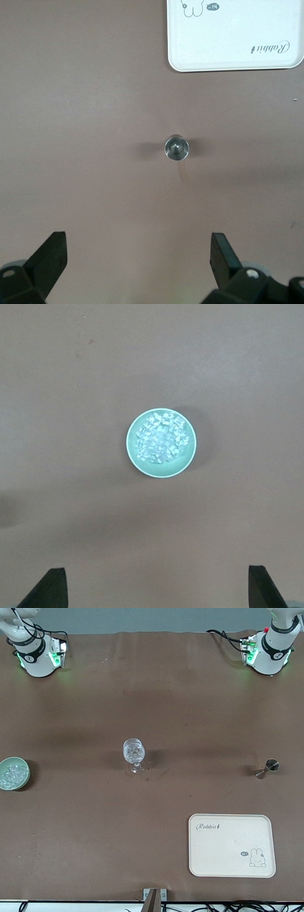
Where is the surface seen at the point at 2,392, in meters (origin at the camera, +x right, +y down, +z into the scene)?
(-0.307, -0.132, 0.664)

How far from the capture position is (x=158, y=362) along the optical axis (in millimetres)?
623

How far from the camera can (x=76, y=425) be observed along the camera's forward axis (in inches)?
25.95

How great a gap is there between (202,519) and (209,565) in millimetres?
108

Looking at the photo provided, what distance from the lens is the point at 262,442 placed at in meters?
0.624

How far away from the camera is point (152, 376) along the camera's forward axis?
62.8 centimetres

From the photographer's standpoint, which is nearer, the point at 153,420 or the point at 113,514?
the point at 153,420

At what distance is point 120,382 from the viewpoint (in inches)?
25.06

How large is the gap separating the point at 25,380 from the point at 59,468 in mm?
194

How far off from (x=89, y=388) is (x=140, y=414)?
117 millimetres

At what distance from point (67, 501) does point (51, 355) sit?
1.003 feet

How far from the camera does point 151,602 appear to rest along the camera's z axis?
704 millimetres

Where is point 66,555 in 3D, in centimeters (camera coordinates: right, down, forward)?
(-19.0, 22.2, 70.6)

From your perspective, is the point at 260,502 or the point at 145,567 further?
the point at 145,567

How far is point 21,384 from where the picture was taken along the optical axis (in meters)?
0.657

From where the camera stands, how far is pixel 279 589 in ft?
2.201

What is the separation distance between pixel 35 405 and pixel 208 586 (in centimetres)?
54.2

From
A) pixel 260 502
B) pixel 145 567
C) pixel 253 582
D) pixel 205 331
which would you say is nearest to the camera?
pixel 253 582

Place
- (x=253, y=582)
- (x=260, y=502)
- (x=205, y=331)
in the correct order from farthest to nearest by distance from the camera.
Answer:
(x=260, y=502), (x=205, y=331), (x=253, y=582)

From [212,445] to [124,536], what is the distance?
0.912 feet

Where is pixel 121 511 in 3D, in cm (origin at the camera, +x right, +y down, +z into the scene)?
(-6.5, 12.0, 67.7)

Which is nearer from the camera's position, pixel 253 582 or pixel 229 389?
pixel 253 582

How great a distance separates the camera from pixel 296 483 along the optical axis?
0.630 metres
